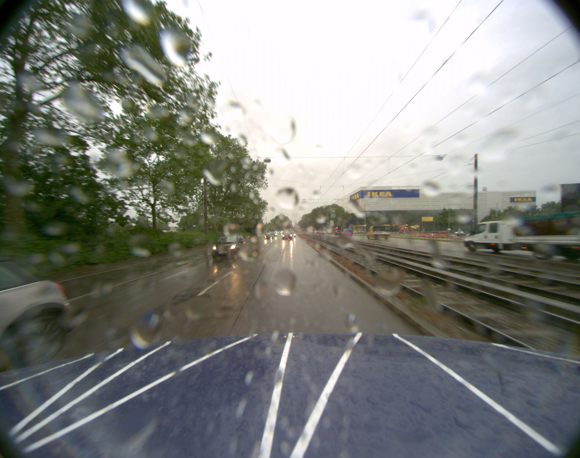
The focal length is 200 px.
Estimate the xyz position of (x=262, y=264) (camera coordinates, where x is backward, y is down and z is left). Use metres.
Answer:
(-10.33, 1.68, 1.44)

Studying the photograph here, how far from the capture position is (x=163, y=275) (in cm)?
879

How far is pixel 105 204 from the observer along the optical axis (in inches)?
442

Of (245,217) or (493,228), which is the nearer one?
(493,228)

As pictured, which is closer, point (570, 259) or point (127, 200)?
point (570, 259)

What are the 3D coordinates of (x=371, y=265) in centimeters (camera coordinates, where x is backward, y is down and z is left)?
(-997, 167, -393)

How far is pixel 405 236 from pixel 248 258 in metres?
39.6

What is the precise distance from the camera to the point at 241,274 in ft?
26.1

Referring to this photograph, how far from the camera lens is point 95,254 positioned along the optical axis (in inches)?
418

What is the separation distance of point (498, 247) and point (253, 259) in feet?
51.3

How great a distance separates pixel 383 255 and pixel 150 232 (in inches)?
699

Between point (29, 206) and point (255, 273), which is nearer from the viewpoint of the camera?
point (255, 273)

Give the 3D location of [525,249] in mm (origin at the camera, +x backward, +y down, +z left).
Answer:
(-11960, 1069, -13768)

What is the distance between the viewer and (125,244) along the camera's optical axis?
1230cm

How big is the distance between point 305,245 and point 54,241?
16.7 meters

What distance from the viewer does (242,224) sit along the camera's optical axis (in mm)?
54641

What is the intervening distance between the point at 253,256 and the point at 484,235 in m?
16.0

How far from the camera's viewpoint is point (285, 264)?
9.69m

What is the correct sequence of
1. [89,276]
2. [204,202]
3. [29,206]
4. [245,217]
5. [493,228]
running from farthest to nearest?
[245,217], [204,202], [493,228], [29,206], [89,276]

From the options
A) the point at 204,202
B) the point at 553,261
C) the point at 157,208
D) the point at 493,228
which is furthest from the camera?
the point at 204,202

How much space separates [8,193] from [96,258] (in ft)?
12.5

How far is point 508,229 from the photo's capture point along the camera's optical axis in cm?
1244

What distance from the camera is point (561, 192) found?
17.0m
